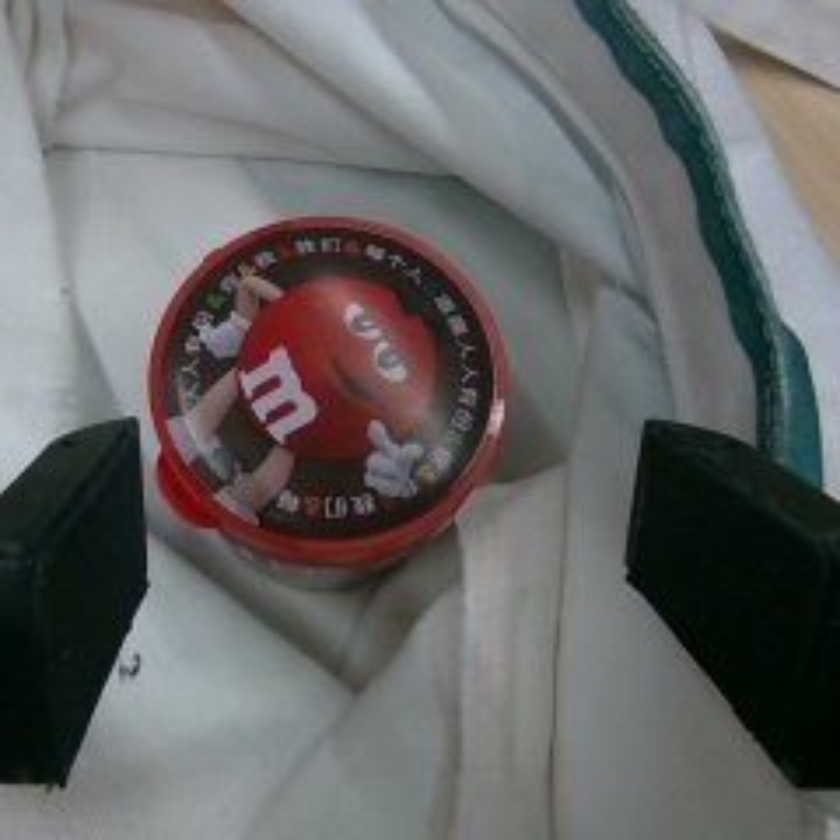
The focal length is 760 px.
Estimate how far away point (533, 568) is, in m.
0.15
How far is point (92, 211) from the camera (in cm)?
22.8
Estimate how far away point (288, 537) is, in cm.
12.6
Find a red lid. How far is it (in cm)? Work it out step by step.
Location: (330, 369)
Opposite edges: (152, 392), (505, 392)
Span in pixels = 505 - 152 = 353 px
Physical span ≈ 6.2 cm
Depth = focal length · physical span / span in pixels = 760 · 6.2 / 353 = 13.3 cm
